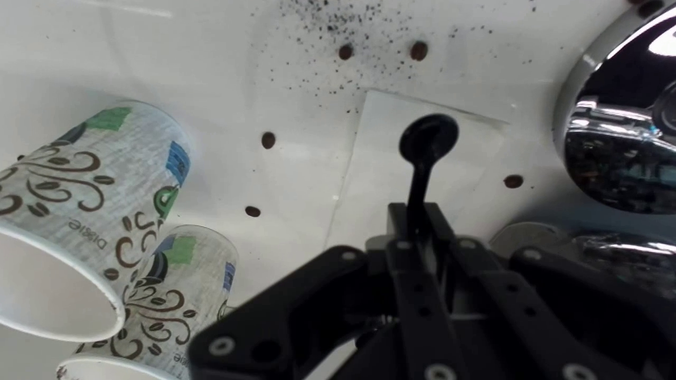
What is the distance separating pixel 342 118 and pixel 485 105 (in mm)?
77

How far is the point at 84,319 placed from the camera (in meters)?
0.193

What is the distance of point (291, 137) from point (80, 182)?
0.360 feet

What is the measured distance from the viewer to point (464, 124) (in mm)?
213

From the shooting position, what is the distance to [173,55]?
20.9 cm

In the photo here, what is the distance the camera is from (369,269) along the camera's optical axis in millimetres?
123

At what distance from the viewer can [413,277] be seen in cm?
10.2

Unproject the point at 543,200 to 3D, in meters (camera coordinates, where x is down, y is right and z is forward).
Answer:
(0.005, 0.125, 0.241)

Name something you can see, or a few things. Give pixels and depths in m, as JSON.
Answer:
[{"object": "white paper sheet", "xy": [380, 158], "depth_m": 0.235}, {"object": "dark-looking spoon", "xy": [430, 138], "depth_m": 0.143}]

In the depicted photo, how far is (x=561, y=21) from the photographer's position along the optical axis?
175 millimetres

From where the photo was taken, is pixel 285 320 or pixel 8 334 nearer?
pixel 285 320

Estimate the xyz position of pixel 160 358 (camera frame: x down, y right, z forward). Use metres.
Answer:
(0.094, -0.101, 0.218)

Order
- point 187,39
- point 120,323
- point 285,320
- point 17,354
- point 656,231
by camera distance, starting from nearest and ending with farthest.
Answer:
point 285,320 < point 120,323 < point 187,39 < point 656,231 < point 17,354

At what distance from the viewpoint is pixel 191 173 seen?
0.868 ft

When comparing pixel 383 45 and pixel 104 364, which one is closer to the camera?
pixel 383 45

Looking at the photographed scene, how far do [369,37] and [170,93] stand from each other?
119 millimetres

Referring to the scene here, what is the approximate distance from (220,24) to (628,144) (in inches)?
8.35

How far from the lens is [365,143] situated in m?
0.229
